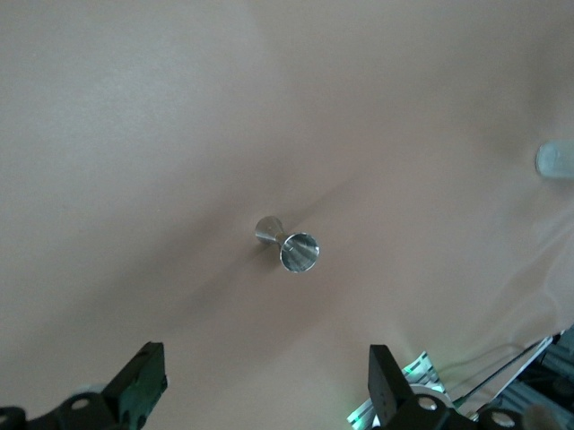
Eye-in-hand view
Which one is more distant from the lens: the silvery hourglass jigger at [289, 245] or the surface at [418, 29]?
Answer: the surface at [418, 29]
Which one is more distant from the lens: the surface at [79, 141] or the surface at [248, 356]?
Answer: the surface at [248, 356]
Which one is more distant from the lens: the surface at [48, 297] or the surface at [223, 330]?
Answer: the surface at [223, 330]
What's the range from the camera to the surface at [256, 296]? Don't use digits.
Answer: fifty-two centimetres
